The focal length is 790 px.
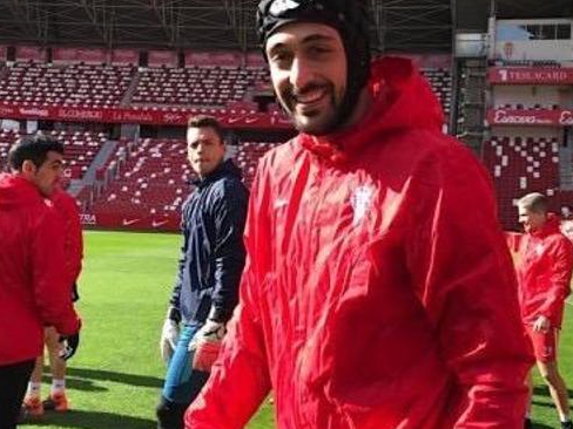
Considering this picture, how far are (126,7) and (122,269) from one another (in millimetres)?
30639

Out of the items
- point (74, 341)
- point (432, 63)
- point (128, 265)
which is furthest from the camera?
point (432, 63)

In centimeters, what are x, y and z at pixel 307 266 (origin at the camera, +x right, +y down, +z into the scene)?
(5, 12, 176)

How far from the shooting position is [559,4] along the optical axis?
40.2 m

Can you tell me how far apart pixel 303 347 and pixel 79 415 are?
17.2 ft

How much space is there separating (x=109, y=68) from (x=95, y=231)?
59.7 ft

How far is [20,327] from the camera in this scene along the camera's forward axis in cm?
403

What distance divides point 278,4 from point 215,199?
2505 mm

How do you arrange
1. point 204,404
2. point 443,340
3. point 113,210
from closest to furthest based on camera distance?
point 443,340, point 204,404, point 113,210

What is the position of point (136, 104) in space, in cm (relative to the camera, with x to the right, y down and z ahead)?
(-912, -669, 4775)

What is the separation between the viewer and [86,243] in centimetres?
2736

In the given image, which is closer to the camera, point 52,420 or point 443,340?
point 443,340

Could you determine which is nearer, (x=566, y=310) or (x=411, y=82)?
(x=411, y=82)

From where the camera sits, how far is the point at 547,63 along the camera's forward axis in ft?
134

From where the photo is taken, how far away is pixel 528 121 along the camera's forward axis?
40.9 m

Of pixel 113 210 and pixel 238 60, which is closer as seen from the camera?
pixel 113 210

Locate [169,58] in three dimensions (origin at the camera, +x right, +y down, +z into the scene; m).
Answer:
(-7.53, -10.11, 50.44)

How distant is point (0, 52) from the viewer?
167 feet

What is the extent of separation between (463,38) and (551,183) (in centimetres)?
1066

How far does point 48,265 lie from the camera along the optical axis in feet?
13.1

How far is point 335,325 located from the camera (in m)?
1.65

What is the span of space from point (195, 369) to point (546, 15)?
41782mm

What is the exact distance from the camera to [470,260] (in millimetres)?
1523
